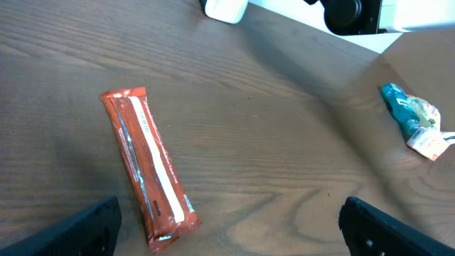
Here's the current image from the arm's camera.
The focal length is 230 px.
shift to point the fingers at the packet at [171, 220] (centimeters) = left: 5.1 / down: 9.5
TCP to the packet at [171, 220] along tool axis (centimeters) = 8.1
